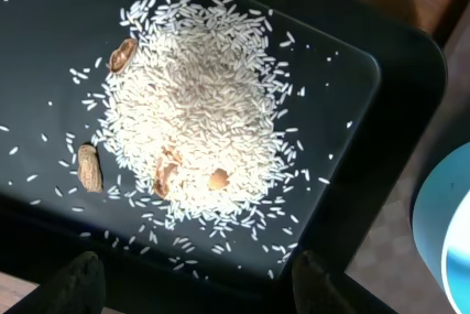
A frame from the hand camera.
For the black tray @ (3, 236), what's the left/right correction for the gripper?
Left by 4.2 in
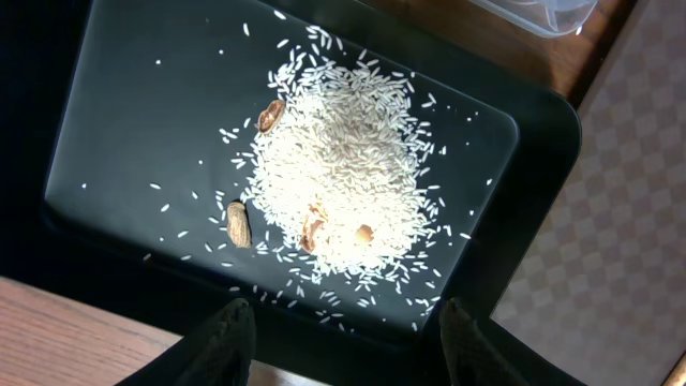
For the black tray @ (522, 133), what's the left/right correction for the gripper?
Right by 4.1 in
